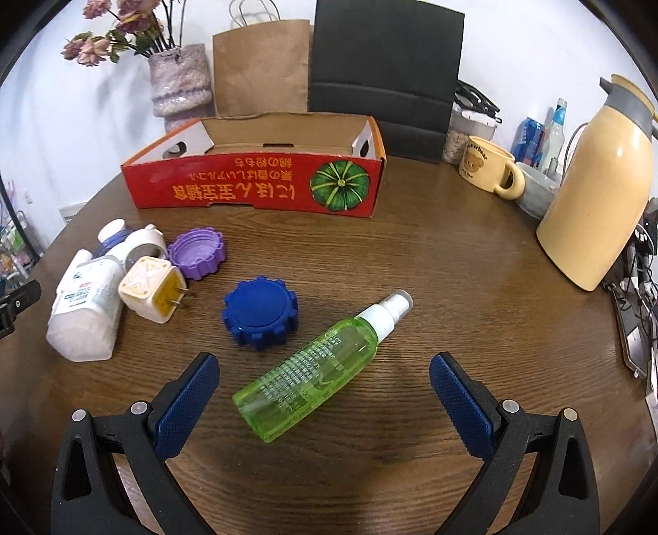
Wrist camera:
Q1. Does the green spray bottle measure wider than 7 centimetres across?
A) No B) Yes
A1. A

Q2. What depth does the camera see the brown paper bag at pixel (260, 66) at?
A) 51.5 centimetres B) 33.5 centimetres
A2. B

